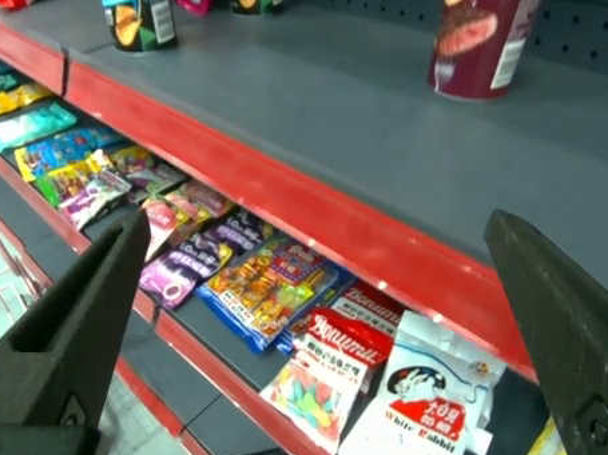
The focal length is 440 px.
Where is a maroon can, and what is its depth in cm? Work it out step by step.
Location: (487, 26)
Edge pixels: (437, 36), (519, 54)
Size in the image = sqrt((519 - 437)^2 + (54 - 36)^2) = 84 px
Physical size: about 6.1 cm
Depth = focal length * physical size / size in the image = 440 * 6.1 / 84 = 32.0 cm
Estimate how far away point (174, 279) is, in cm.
75.6
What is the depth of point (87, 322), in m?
0.09
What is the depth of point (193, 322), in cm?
71.3
